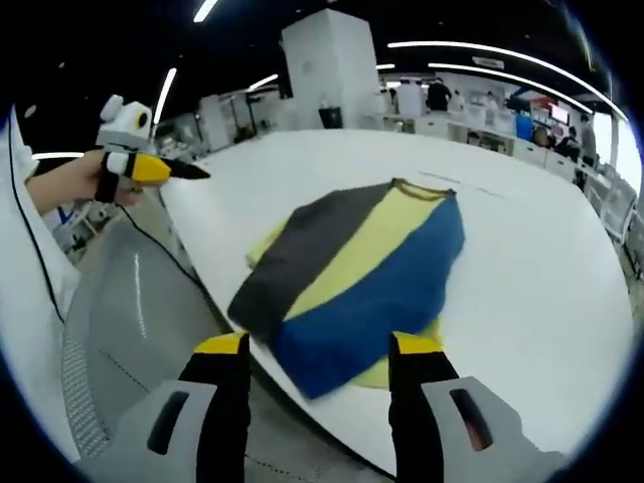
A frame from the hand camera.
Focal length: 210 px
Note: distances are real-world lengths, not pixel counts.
| dist point column 447, row 158 to point column 376, row 246 | 583 mm |
| depth at point column 447, row 158 | 621 mm |
| distance camera to point column 261, row 110 | 6510 mm |
| farther one between point column 469, row 327 and point column 278, row 211 | point column 278, row 211 |
